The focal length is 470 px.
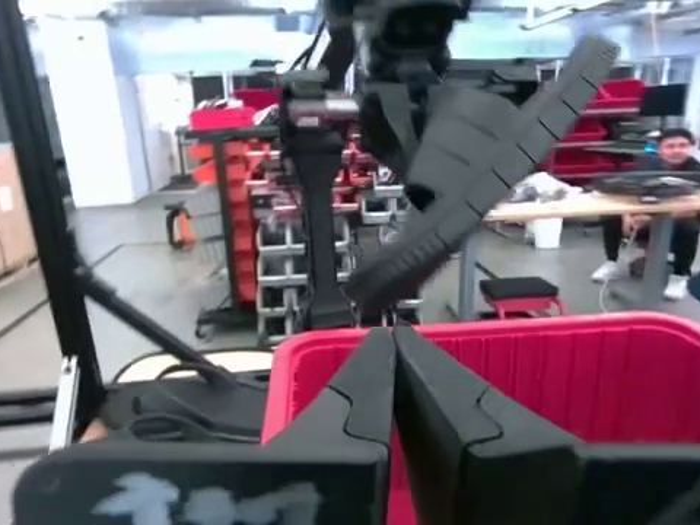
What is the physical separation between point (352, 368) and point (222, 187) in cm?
255.5

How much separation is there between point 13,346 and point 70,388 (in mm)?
2536

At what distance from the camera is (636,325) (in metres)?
0.490

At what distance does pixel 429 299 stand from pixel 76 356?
2.741 meters

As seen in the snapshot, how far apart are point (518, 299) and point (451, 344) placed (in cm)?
203.2

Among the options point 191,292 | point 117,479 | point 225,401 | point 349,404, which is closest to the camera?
point 117,479

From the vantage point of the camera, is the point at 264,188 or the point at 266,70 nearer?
the point at 264,188

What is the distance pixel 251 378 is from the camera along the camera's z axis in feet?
2.422

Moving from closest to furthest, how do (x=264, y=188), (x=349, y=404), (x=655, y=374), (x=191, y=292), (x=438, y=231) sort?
(x=349, y=404) → (x=438, y=231) → (x=655, y=374) → (x=264, y=188) → (x=191, y=292)

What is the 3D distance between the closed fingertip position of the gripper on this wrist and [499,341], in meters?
0.411

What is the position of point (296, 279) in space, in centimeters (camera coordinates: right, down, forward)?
(-25.9, 8.2, 228.5)

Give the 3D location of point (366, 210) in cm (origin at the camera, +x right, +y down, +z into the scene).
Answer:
(8.1, -25.0, 227.8)

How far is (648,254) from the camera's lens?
8.961ft

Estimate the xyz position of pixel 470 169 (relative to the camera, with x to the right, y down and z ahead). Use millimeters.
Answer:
(65, -50, 254)

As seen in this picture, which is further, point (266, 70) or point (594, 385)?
point (266, 70)

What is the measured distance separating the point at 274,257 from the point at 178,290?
1358 millimetres

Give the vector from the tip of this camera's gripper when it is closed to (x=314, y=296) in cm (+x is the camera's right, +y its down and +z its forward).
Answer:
(-6.2, 3.2, 58.7)

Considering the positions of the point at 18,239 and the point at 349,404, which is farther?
the point at 18,239

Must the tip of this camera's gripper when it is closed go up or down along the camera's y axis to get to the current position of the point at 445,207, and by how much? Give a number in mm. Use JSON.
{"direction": "up", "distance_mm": 47}

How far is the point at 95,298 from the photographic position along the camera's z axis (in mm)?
648

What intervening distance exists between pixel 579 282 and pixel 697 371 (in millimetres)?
3097

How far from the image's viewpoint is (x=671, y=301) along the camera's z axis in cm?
291.8

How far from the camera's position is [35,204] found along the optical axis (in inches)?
23.37

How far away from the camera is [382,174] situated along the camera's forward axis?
219.0 cm

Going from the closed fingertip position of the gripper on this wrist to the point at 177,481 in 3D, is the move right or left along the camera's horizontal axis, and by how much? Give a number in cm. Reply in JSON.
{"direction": "left", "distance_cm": 2.2}

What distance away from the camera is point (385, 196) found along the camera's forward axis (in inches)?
88.18

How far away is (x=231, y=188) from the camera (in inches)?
99.21
